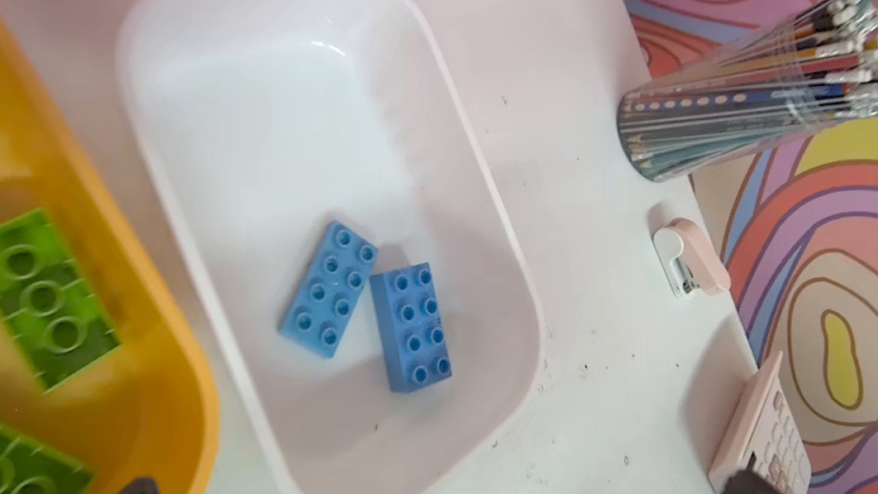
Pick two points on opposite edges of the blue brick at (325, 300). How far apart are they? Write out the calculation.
Physical span ≈ 6.4 cm
Edge pixels: (304, 346), (357, 234)
Span in the image = √((357 - 304)² + (346 - 234)²) = 124 px
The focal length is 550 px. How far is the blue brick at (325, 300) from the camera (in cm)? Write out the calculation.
Depth = focal length · physical span / span in the image = 550 · 6.4 / 124 = 28.4 cm
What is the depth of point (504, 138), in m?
0.420
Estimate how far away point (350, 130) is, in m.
0.343
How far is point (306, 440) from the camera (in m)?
0.289
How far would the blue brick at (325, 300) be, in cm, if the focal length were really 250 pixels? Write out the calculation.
Depth = focal length · physical span / span in the image = 250 · 6.4 / 124 = 12.9 cm
